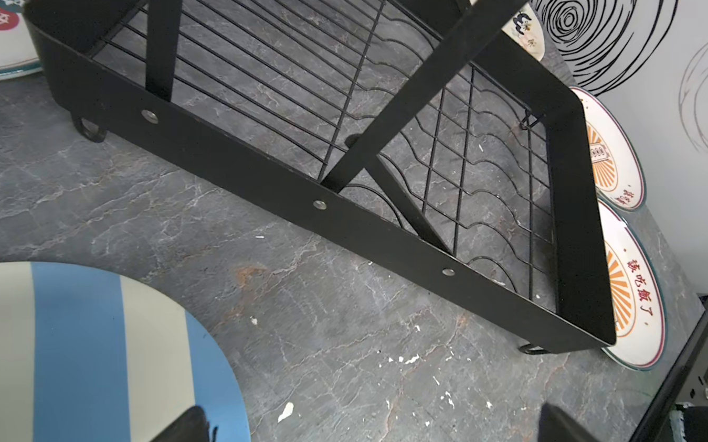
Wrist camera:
Q1. distance from camera to the spot at column 254, row 407?
[a] 8.3 inches [b] 13.2 inches
A1. a

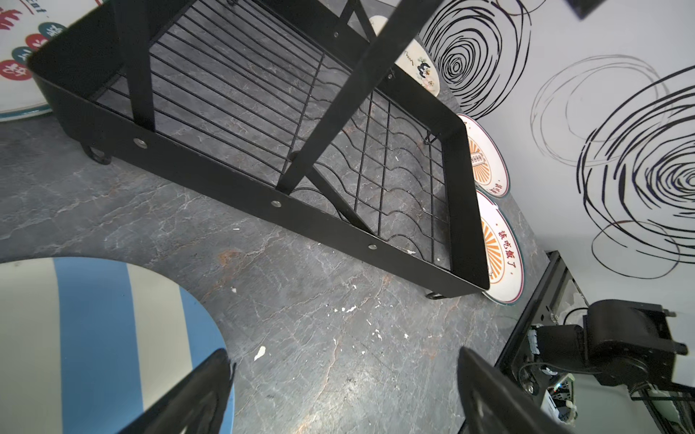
Q2. distance from camera to the spot at column 268, row 66?
[a] 12.2 inches [b] 27.4 inches [c] 18.3 inches [d] 41.2 inches
A2. a

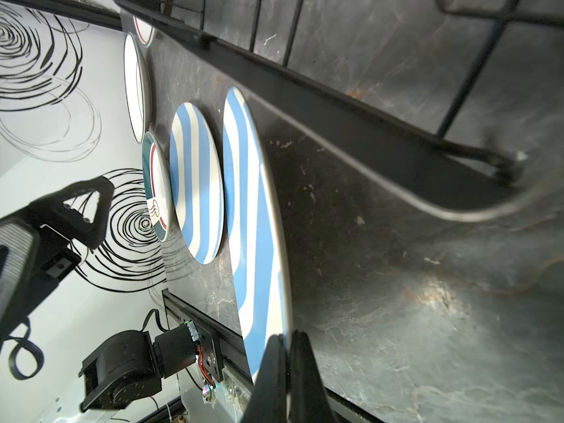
Q3. distance from camera to the spot at column 467, row 347?
[a] 2.8 inches [b] 5.5 inches [c] 3.9 inches
A3. c

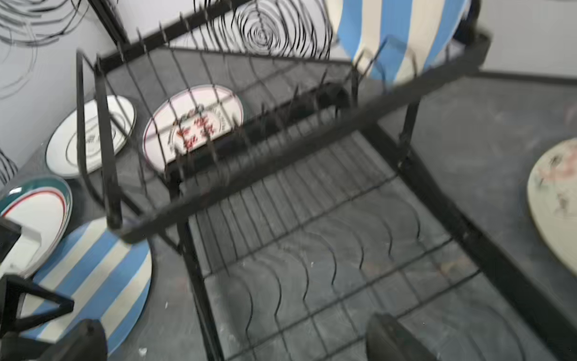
Q4. distance from camera to the spot at column 219, row 322?
[a] 14.7 inches [b] 27.5 inches
A4. a

